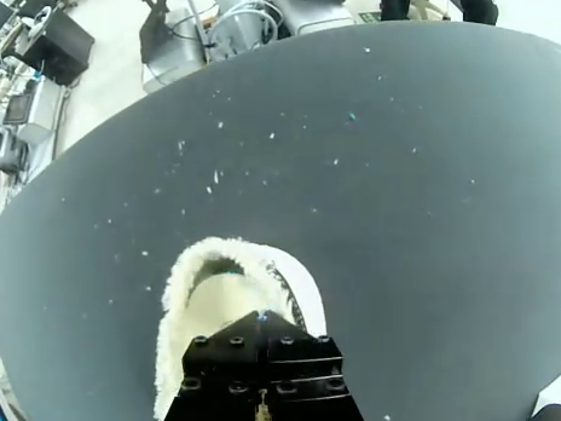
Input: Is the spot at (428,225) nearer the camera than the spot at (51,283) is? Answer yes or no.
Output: yes
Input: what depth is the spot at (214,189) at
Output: It's roughly 16.1 cm from the lens.
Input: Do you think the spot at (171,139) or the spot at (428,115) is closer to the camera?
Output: the spot at (428,115)
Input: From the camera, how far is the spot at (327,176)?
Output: 15.2 cm.
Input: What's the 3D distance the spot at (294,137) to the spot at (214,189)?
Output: Straight line: 6.1 cm.
